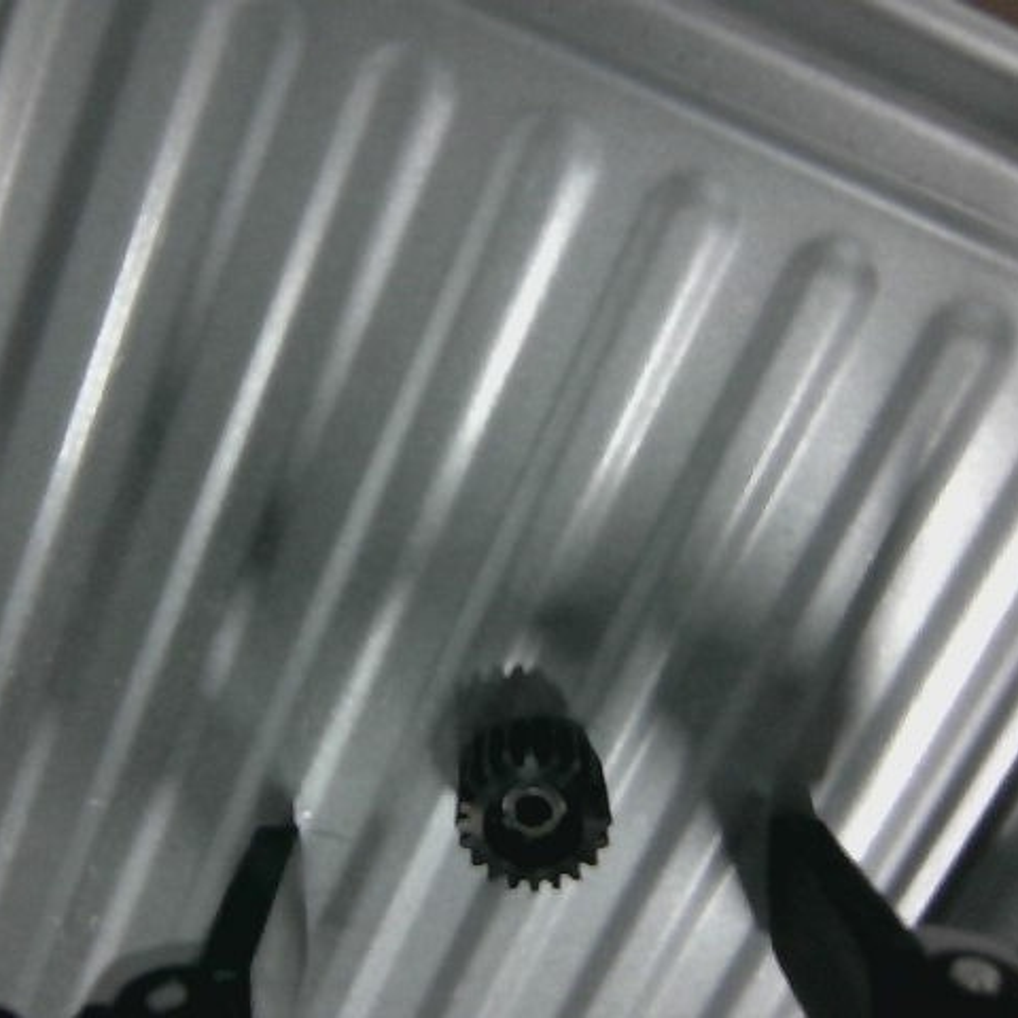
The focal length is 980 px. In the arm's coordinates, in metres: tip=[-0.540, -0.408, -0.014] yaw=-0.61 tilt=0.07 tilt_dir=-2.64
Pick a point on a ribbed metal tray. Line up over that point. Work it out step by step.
Ribbed metal tray: pixel (319, 359)
Where the gripper would land: (532, 871)
Gap right in the image ≈ -0.028 m
Gap up in the image ≈ 0.083 m
Image right, in the arm's axes = (cos(yaw), sin(yaw)) = (cos(-0.61), sin(-0.61)) = (0.820, -0.573)
Image up, in the arm's axes = (-sin(yaw), cos(yaw)) = (0.573, 0.820)
Move = gap right × image right + gap up × image up = -0.028 × (0.820, -0.573) + 0.083 × (0.573, 0.820) = (0.025, 0.084) m
New position = tip + move = (-0.540, -0.408) + (0.025, 0.084) = (-0.515, -0.324) m
Length of the move = √(0.025² + 0.084²) = 0.088 m
Already lined up (within 0.02 m)? 0.088 ≥ 0.02, so no
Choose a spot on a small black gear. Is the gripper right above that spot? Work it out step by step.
Small black gear: pixel (535, 817)
Where the gripper would land: (532, 871)
Gap right in the image ≈ 0.000 m
Gap up in the image ≈ 0.019 m
Image right, in the arm's axes = (cos(yaw), sin(yaw)) = (cos(-0.61), sin(-0.61)) = (0.820, -0.573)
Image up, in the arm's axes = (-sin(yaw), cos(yaw)) = (0.573, 0.820)
Move = gap right × image right + gap up × image up = 0.000 × (0.820, -0.573) + 0.019 × (0.573, 0.820) = (0.011, 0.016) m
New position = tip + move = (-0.540, -0.408) + (0.011, 0.016) = (-0.529, -0.392) m
Length of the move = √(0.011² + 0.016²) = 0.019 m
Lined up (within 0.02 m)? 0.019 < 0.02, so yes
